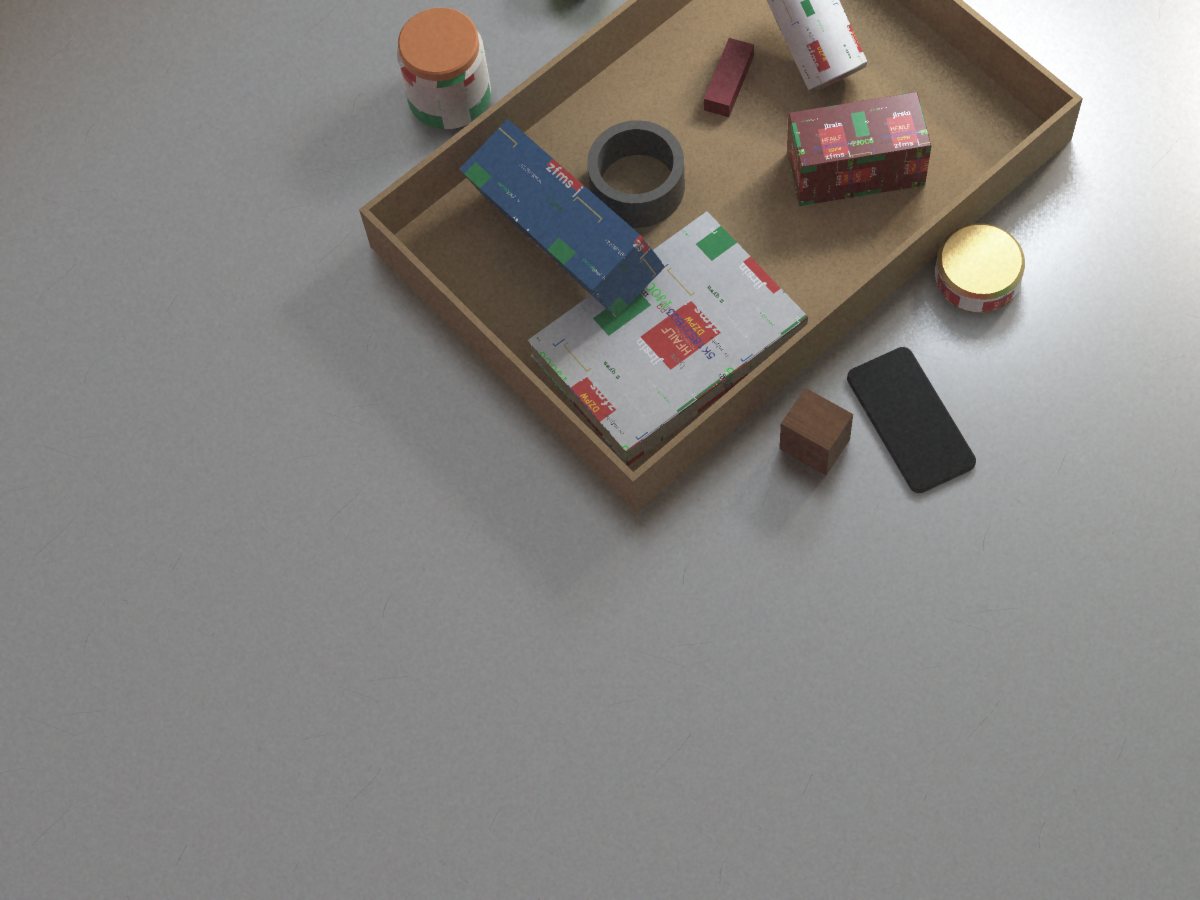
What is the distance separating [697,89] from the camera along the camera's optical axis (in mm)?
2212

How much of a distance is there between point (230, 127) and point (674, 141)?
47.2 centimetres

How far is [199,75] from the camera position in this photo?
225.7 cm

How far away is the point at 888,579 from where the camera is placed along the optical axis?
1981 millimetres

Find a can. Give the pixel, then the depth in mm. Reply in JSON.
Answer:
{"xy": [979, 267], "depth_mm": 2071}

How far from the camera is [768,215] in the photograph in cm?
214.5

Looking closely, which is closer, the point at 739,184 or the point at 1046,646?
the point at 1046,646

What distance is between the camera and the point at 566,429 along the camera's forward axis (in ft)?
6.630

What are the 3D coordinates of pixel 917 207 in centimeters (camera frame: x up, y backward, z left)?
(24.4, -213.9, -31.9)

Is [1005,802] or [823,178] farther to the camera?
[823,178]

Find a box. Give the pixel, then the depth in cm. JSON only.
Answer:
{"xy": [858, 148], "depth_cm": 208.4}

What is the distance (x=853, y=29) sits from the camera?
2232mm

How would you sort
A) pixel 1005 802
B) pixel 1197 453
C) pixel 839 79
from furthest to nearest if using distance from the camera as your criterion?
pixel 839 79 > pixel 1197 453 > pixel 1005 802

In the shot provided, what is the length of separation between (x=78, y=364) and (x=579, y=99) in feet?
1.899

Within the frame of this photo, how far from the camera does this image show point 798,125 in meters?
2.099

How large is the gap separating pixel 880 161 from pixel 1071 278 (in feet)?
0.726

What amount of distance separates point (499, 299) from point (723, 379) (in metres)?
0.249

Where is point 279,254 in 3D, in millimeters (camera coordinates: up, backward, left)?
(198, -2161, 325)

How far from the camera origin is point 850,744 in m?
1.918
